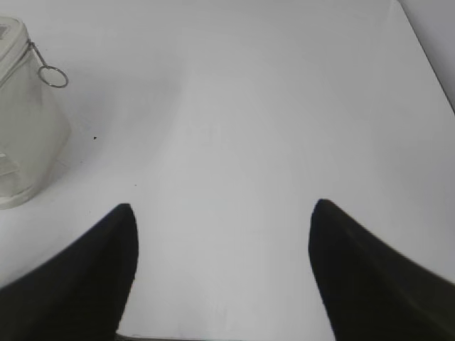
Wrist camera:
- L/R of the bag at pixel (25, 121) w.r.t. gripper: left
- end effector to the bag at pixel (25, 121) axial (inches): 8.5
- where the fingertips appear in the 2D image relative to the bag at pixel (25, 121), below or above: below
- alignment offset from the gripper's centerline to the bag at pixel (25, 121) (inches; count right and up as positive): [-7.1, -1.2]
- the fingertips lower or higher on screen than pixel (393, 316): higher
